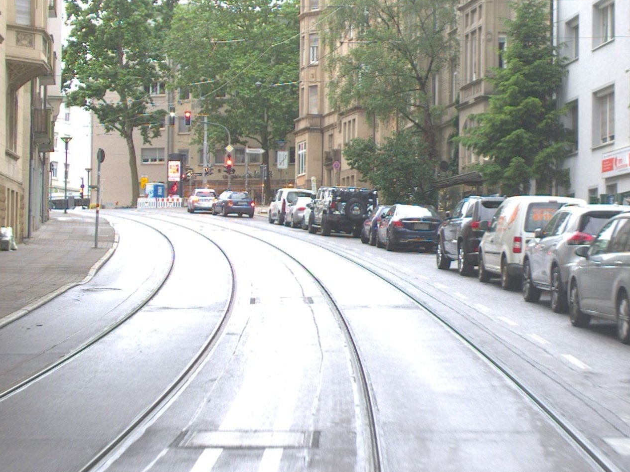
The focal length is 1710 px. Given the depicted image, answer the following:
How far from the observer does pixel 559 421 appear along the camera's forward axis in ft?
41.9

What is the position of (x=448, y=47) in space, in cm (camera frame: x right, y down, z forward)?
(586, -822, 7494)

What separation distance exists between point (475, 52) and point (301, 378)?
199ft

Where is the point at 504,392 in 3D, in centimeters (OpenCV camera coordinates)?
(165, 136, 1485)

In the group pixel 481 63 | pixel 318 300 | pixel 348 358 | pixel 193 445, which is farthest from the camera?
pixel 481 63

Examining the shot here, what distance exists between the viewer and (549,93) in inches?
2347

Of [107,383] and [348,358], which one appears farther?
[348,358]

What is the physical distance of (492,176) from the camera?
6691cm

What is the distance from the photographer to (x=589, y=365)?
17820 millimetres

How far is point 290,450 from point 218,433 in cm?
105

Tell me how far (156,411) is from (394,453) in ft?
10.3

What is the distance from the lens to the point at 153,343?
20.2m

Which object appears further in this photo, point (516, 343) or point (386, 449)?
point (516, 343)

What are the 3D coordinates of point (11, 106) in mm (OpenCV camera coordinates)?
(-8325, -3514, 46954)

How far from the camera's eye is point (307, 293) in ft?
100

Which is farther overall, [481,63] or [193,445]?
[481,63]

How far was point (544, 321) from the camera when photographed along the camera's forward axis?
2404 centimetres

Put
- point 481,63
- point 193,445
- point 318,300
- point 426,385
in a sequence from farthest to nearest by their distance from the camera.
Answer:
point 481,63
point 318,300
point 426,385
point 193,445

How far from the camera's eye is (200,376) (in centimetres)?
1648

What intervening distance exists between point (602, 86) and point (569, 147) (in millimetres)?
2499

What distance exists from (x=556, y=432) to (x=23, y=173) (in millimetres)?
38733

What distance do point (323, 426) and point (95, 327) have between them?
405 inches

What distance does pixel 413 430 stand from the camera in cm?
1240
